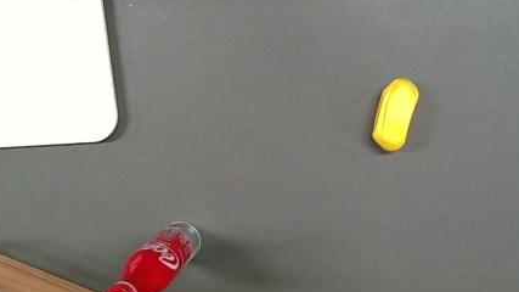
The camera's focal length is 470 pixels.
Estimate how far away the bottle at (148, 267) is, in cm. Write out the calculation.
True size ≈ 5.0 cm
Endpoints: (136, 252), (165, 288)
Apparent size = √((165 − 136)² + (288 − 252)²) = 46 px
Depth = focal length × true size / apparent size = 470 × 5.0 / 46 = 51.1 cm
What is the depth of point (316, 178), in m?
0.593
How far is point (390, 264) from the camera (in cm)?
60.9
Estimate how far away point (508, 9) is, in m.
0.540
